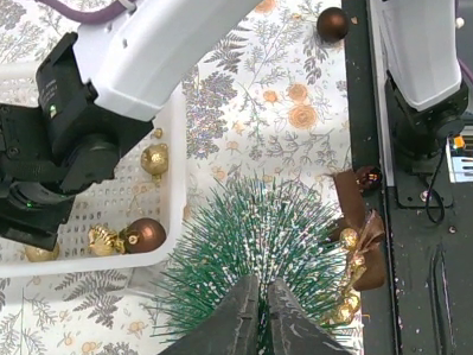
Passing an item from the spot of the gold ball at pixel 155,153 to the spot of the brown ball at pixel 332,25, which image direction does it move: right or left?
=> right
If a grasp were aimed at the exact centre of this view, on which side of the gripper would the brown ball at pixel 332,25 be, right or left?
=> right
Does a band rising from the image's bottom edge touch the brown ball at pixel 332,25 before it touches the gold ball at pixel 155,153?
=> no
